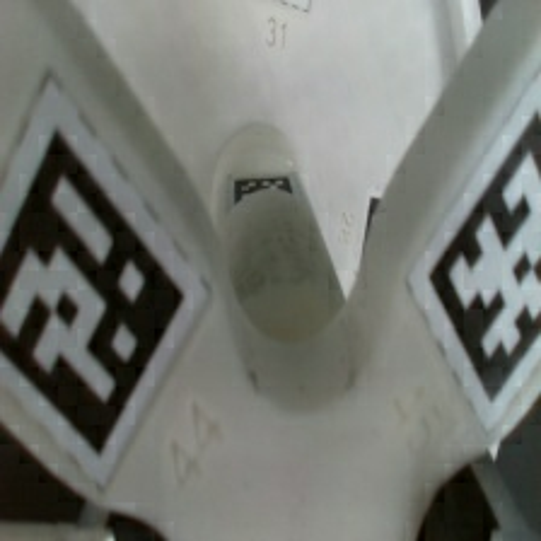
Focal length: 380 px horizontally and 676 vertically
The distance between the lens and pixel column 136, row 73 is 16.1 cm.
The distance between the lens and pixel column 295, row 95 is 17.0 cm.
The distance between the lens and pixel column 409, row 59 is 17.2 cm.
